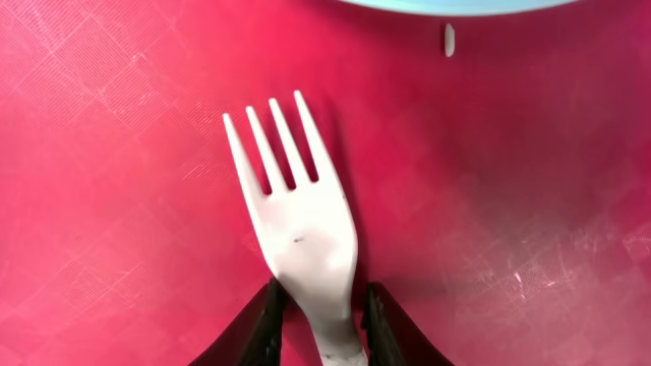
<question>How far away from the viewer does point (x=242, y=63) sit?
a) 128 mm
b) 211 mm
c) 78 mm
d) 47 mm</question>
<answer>c) 78 mm</answer>
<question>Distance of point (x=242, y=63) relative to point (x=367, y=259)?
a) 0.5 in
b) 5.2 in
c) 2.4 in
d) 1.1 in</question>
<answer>c) 2.4 in</answer>
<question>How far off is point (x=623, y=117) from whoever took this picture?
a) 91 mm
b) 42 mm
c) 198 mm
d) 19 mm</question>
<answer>a) 91 mm</answer>
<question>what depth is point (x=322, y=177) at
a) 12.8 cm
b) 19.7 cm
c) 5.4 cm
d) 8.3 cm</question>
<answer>d) 8.3 cm</answer>
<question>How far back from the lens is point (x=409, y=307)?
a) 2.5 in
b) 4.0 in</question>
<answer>b) 4.0 in</answer>
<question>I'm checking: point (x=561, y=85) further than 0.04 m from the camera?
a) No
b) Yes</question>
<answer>b) Yes</answer>
